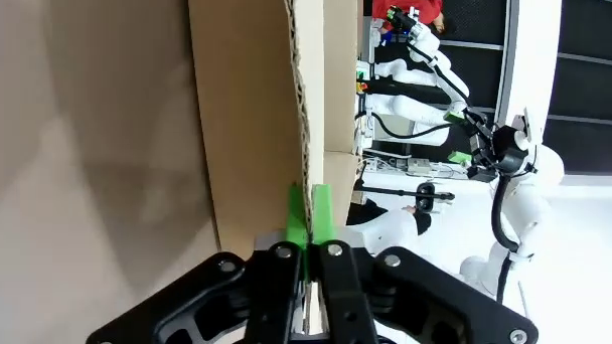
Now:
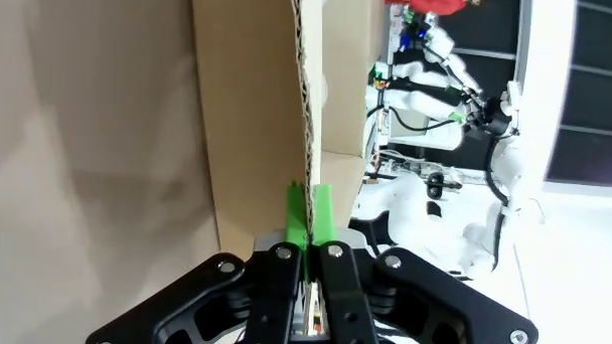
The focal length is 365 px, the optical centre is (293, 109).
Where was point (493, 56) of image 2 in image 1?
[480, 47]
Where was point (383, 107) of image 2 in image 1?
[365, 113]
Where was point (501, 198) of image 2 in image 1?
[510, 244]
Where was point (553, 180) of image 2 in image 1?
hidden
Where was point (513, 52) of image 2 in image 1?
[501, 43]
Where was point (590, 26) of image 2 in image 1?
[576, 13]
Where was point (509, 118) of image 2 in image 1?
[525, 152]
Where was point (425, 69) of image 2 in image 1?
[409, 67]
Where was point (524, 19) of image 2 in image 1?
[512, 8]
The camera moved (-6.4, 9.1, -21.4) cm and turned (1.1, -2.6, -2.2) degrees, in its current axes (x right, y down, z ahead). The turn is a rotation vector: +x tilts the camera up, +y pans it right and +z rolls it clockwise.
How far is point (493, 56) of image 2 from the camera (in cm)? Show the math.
Same point in image 1: (480, 47)
Lens distortion: too large to triangulate
Depth ≈ 435.6 cm
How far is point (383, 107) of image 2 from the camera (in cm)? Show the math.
Same point in image 1: (365, 113)
Lens distortion: small
With the camera's turn undone = (365, 113) rotated by (-1.1, 2.6, 2.2) degrees = (382, 123)
Parallax in y = 123 − 107 = 16 px
Pixels from centre = 123 − 109 = 14 px
Depth = (focal length × move down − pixels from centre × move ahead) / parallax = (365 × 9.1 − 14 × (-21.4)) / 16 = (3321.5 − (-299.6)) / 16 = 3621.1 / 16 = 226.3 cm
